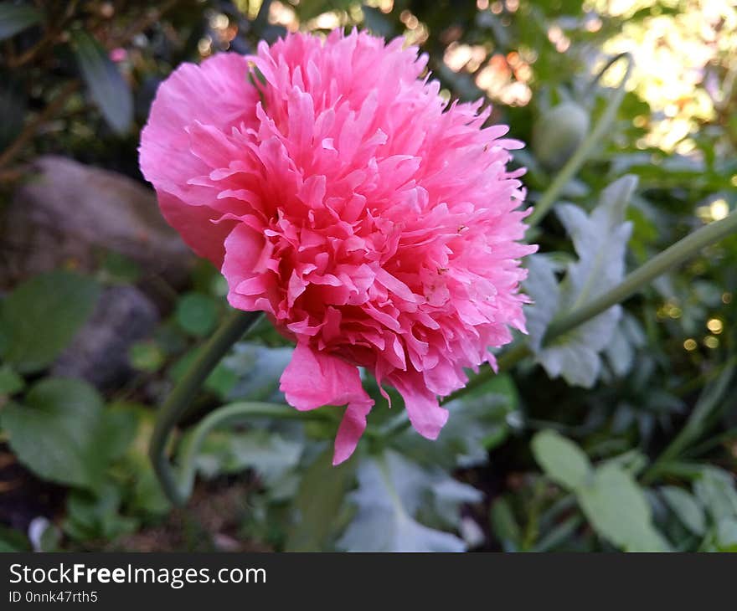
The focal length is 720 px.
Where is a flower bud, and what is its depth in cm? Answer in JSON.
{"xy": [559, 134], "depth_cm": 33.0}
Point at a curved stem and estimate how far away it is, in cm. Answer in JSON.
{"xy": [188, 393], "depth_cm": 19.0}
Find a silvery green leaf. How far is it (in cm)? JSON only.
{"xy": [581, 286], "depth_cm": 21.6}
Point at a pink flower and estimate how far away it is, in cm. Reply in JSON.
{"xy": [345, 215], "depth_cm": 15.8}
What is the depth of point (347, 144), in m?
0.16
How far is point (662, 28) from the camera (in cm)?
45.4
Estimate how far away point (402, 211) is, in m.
0.16
